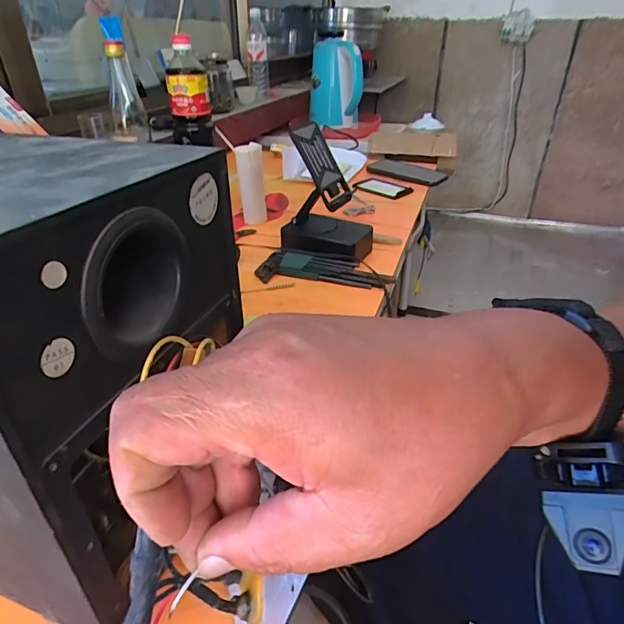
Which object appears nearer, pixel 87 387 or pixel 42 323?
pixel 42 323

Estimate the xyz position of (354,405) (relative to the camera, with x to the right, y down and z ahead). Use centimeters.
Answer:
(1.1, 2.6, 12.1)

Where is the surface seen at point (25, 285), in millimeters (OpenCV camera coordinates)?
(-99, -9, 153)

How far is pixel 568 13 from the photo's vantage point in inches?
52.29

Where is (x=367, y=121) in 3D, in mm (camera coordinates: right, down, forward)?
(186, -645, 1505)

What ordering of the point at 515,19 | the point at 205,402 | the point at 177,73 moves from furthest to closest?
the point at 515,19 → the point at 177,73 → the point at 205,402

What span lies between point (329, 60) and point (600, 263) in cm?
124.1

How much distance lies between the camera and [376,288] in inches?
22.45

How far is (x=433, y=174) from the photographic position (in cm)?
89.7

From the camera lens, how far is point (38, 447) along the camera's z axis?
0.167m

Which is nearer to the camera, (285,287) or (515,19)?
(285,287)

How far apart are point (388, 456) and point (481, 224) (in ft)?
6.361

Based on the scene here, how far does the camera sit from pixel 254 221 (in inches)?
30.27

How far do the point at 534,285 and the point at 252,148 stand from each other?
1346 mm

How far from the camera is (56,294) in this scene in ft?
0.542

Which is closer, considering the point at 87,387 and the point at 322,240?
the point at 87,387

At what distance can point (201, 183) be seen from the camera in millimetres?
238

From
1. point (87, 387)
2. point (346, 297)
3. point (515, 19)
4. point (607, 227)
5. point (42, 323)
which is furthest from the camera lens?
point (607, 227)

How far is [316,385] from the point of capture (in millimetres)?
121

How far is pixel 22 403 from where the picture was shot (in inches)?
6.23

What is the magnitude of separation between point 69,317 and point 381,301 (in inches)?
16.50

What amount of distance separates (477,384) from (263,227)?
649mm

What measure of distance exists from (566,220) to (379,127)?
3.226 ft
